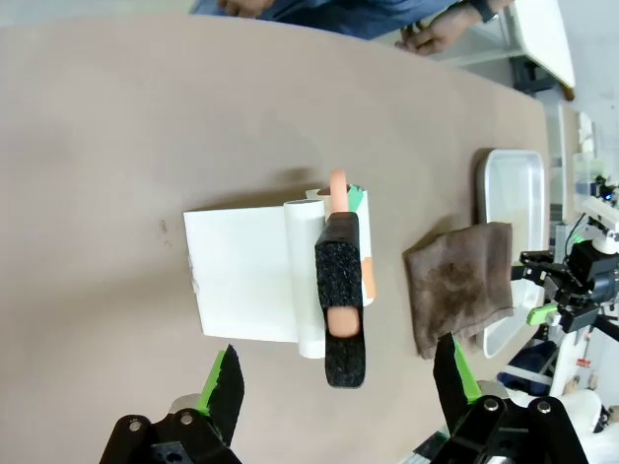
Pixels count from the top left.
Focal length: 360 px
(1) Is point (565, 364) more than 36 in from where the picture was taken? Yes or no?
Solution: Yes
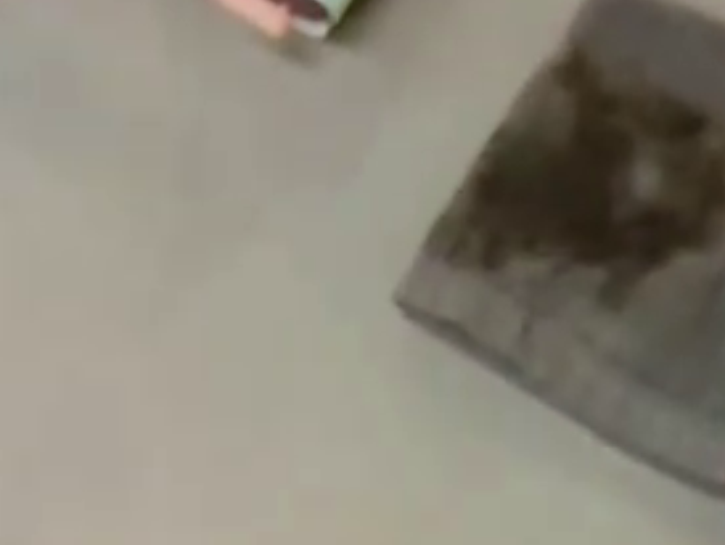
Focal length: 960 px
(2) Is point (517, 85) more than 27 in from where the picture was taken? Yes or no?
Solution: No
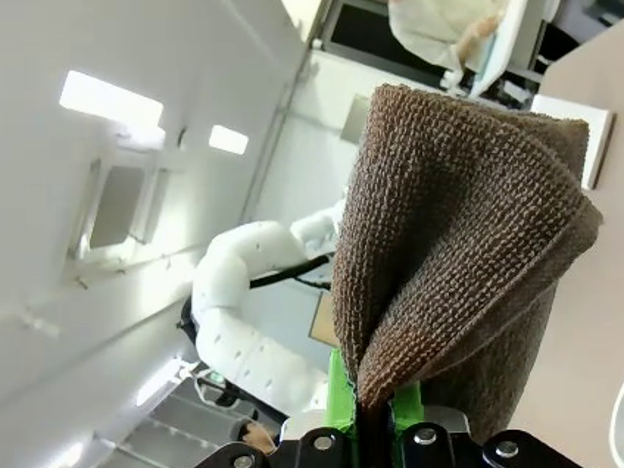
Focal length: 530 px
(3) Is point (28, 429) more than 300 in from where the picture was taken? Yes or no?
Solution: No
